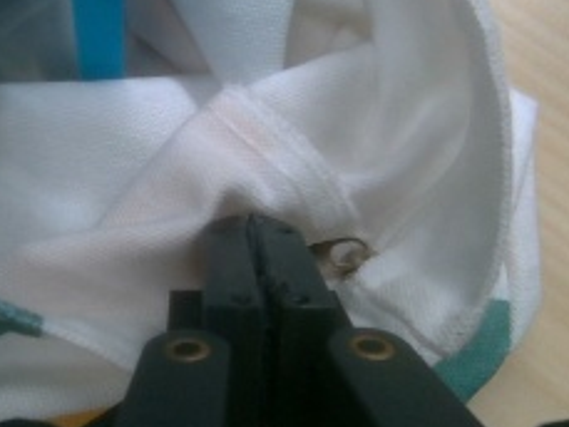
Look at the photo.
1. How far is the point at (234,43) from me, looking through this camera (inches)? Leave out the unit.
5.2
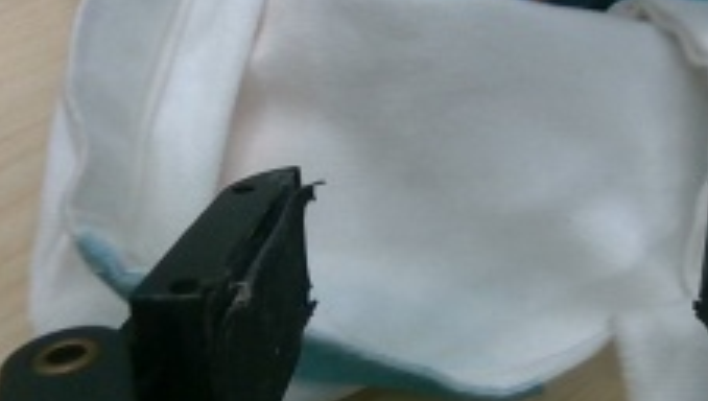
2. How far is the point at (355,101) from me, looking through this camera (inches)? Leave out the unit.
7.0
